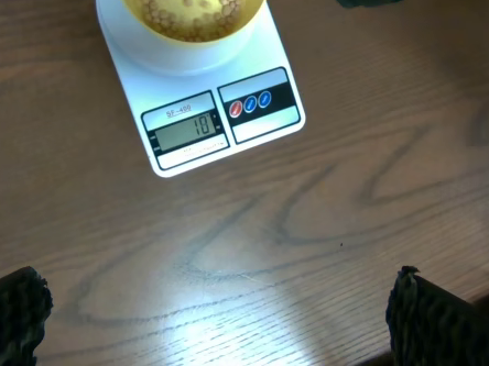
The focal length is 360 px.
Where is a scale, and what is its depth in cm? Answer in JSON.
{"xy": [213, 96], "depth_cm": 32.6}
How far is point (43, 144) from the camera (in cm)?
32.8
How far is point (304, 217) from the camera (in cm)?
35.4
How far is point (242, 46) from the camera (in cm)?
32.5
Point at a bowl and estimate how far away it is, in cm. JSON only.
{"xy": [193, 4], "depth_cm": 30.5}
